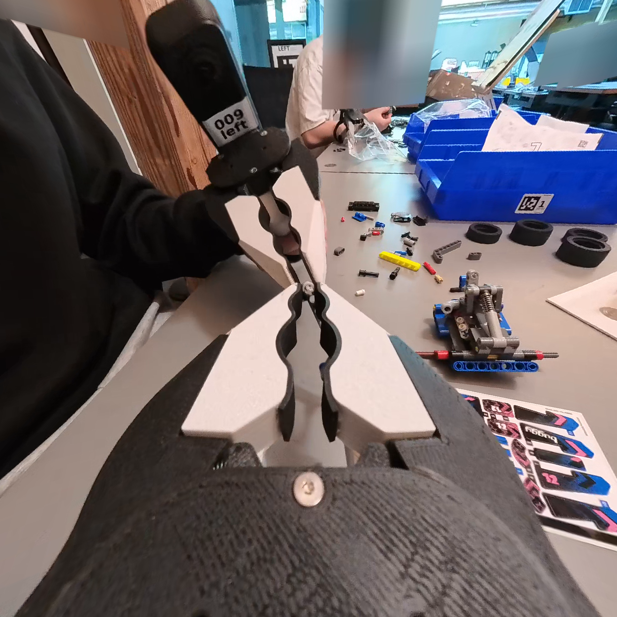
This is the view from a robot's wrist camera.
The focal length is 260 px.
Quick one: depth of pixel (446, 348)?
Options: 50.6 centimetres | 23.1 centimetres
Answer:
23.1 centimetres
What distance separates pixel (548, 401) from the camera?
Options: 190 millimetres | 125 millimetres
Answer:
190 millimetres
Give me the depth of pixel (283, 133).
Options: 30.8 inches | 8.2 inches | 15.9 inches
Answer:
8.2 inches
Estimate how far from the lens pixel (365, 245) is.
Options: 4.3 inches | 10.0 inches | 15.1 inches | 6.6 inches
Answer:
15.1 inches
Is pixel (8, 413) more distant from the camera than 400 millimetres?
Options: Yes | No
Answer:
No
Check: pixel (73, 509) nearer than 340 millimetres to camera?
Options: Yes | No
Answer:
Yes
